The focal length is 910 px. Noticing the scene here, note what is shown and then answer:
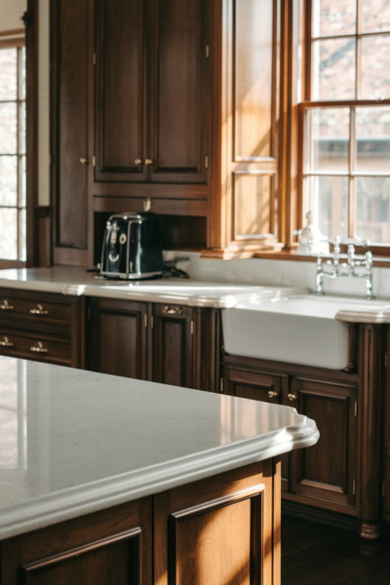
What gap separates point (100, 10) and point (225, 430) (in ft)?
11.4

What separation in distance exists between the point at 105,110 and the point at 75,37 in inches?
19.4

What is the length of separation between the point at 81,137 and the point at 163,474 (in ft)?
12.1

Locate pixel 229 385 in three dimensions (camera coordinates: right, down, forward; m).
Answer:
(0.15, 0.40, 3.92)

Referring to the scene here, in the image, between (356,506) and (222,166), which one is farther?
(222,166)

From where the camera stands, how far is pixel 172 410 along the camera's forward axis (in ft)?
6.18

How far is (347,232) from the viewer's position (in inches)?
172

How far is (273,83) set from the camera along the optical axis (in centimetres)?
439

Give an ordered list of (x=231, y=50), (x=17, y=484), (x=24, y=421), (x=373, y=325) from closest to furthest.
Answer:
(x=17, y=484), (x=24, y=421), (x=373, y=325), (x=231, y=50)

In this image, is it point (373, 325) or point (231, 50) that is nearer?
point (373, 325)

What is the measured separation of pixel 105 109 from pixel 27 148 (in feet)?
2.97

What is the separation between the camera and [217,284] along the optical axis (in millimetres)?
4449

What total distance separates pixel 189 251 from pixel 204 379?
0.96 metres

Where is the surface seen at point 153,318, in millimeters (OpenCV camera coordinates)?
(-187, 117, 4117)

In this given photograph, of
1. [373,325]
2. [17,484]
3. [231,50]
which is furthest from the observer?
[231,50]

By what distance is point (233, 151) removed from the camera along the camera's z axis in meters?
4.22

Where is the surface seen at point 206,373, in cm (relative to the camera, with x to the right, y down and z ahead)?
(5, 35, 395)

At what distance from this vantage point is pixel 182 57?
4375mm

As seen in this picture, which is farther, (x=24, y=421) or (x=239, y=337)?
(x=239, y=337)

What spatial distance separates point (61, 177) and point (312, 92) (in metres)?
1.53

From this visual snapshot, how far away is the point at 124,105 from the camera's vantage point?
4.65 meters

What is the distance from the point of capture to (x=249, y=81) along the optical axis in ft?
14.0

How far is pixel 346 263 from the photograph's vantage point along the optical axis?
4.14 meters
